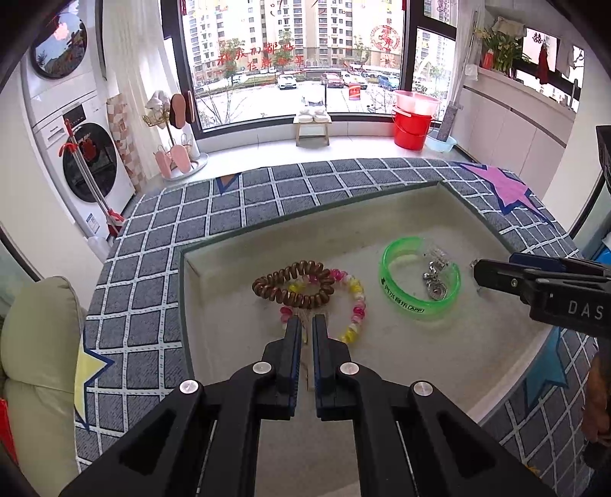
The beige tray located at x=382, y=367 appears at a camera distance of 14.4 cm.
Point x=221, y=80 is at a depth of 130.0 cm.
The real-world distance between the beige tray located at x=382, y=367 and point x=420, y=111 is approximately 184.1 cm.
The z-distance from the camera to point x=250, y=252 is 19.9 cm.
From where the picture was taken, point x=211, y=189 is about 29.5 cm away.
The z-distance from the camera to point x=393, y=250 is 19.7 cm.
The camera sees point x=420, y=111 at a depth of 133.0 cm.
Point x=183, y=166 lies at roughly 138.2 cm from the camera.
